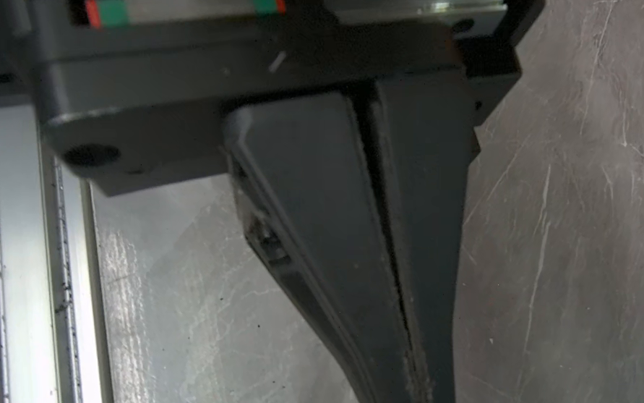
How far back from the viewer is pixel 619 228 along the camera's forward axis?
299 millimetres

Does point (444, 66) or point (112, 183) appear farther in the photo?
point (112, 183)

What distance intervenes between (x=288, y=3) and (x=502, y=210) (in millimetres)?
248

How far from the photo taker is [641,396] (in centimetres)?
25.9

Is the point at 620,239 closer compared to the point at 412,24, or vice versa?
the point at 412,24

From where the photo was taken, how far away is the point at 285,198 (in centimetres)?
8.8

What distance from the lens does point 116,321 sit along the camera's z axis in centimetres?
28.7

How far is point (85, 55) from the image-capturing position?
0.09m

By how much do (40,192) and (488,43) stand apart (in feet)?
0.90

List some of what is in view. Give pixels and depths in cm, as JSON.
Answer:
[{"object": "aluminium rail", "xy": [16, 346], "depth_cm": 28.6}]

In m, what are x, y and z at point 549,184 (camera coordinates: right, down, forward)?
(0.157, -0.012, 0.311)

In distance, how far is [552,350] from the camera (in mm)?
271

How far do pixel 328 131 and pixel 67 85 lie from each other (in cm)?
3.7

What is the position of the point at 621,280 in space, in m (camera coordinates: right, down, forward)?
(0.199, 0.049, 0.286)

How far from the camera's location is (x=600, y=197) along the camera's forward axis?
307mm

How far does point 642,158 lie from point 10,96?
1.307ft

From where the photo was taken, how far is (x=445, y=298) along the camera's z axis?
92 millimetres

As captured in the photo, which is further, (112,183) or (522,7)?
(112,183)
